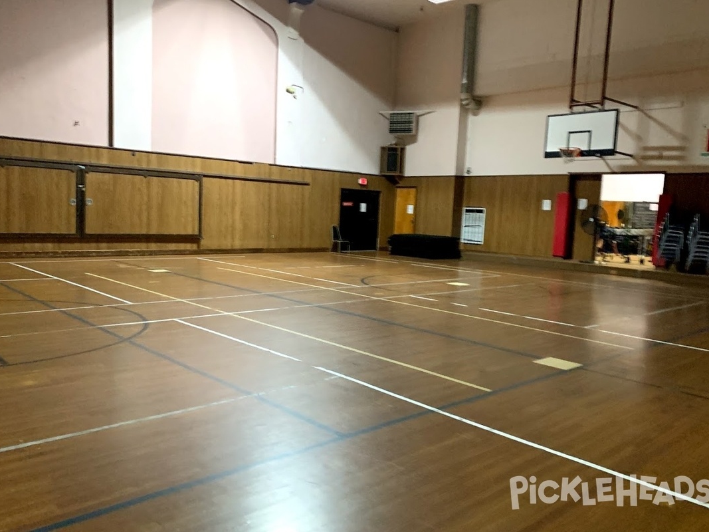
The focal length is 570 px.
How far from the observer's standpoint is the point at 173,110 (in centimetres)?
1100

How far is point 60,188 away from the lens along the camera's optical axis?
968cm

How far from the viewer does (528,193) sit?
42.2 feet

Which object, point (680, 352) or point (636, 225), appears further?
point (636, 225)

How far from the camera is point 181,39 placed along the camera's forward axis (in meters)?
11.0

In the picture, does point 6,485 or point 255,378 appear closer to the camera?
point 6,485

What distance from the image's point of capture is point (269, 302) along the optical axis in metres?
6.09

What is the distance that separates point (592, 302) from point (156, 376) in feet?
18.8

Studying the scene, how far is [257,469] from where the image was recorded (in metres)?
2.28

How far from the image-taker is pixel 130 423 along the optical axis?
2.67m

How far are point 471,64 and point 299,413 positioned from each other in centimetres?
1221

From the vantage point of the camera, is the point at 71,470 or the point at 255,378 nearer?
the point at 71,470

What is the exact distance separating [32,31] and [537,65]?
32.2ft

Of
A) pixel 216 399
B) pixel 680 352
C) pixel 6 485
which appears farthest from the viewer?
pixel 680 352

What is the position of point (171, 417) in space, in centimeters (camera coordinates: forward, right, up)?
(276, -90, -74)

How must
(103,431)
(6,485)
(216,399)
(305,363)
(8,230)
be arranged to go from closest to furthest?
(6,485) → (103,431) → (216,399) → (305,363) → (8,230)

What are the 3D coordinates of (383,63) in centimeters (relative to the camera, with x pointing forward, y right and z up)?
(1475, 76, 527)

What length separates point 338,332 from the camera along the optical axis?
4.75 m

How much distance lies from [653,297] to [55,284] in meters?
7.88

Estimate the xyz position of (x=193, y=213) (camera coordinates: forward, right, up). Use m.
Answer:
(11.43, -3.26, 1.07)

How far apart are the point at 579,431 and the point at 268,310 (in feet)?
11.3

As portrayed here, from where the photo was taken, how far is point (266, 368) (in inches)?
144

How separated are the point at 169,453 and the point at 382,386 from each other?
1.39 metres
